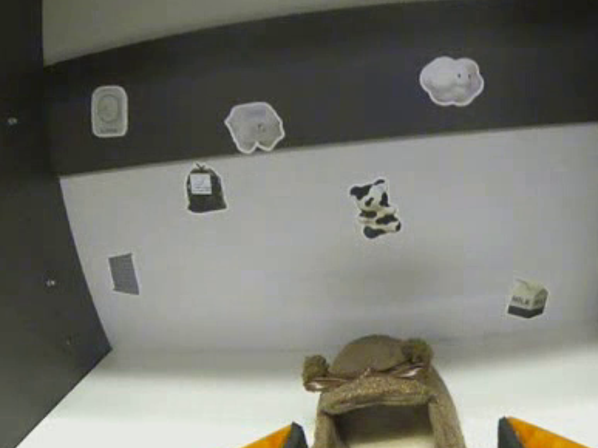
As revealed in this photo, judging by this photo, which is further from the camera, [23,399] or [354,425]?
[23,399]

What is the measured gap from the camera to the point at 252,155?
41.1 cm

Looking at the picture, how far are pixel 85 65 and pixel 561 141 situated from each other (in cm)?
43.3

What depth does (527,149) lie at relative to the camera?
1.217 ft

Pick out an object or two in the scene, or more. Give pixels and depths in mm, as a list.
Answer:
- shelf [142, 431]: 364 mm

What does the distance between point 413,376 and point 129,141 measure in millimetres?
325

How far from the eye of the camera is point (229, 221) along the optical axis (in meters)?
0.43

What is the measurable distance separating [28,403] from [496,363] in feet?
1.36

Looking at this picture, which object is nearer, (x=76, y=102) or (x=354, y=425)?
(x=354, y=425)

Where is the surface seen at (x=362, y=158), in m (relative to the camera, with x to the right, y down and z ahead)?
(0.051, -0.061, 0.397)

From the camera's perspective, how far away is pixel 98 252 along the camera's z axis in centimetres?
46.6

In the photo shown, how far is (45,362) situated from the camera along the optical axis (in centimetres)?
39.7

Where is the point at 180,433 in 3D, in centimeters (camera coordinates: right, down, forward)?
(-10.3, 19.0, 36.0)

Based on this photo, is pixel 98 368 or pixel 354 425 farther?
pixel 98 368

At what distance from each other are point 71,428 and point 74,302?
5.71 inches

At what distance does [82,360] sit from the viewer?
45.2 cm

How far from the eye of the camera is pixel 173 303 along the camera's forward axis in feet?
1.55

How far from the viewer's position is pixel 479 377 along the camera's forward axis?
14.68 inches
